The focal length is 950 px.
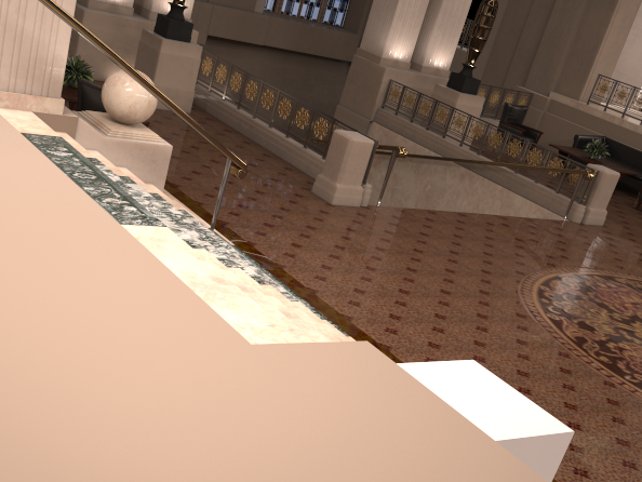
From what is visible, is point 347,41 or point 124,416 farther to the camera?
point 347,41

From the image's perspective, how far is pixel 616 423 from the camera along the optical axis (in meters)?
7.66

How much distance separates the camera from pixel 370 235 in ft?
35.6

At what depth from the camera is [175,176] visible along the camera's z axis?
429 inches

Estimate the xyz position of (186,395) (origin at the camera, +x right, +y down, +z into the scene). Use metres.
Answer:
(-0.57, 0.65, 3.99)

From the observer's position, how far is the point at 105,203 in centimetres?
612

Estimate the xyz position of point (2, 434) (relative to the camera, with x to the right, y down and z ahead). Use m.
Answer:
(-1.14, 0.69, 3.30)

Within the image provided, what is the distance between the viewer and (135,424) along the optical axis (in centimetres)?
364

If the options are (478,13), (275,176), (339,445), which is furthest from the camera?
(478,13)

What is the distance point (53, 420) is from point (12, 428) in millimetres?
174

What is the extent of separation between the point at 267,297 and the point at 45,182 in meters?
1.63

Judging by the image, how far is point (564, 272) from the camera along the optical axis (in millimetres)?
11705

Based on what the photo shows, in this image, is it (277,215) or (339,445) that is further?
(277,215)

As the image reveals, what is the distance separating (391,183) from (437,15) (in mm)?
3322

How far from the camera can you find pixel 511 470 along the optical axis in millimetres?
4183

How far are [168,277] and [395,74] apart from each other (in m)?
13.5

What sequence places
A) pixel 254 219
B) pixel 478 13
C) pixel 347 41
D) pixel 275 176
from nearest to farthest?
pixel 254 219 < pixel 275 176 < pixel 478 13 < pixel 347 41

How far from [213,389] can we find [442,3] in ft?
50.7

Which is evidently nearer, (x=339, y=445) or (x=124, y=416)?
(x=124, y=416)

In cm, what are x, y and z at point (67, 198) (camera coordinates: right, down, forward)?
(-160, -27, 601)

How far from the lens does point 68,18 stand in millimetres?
7066

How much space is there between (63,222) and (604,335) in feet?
20.2

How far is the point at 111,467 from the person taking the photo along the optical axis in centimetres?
331
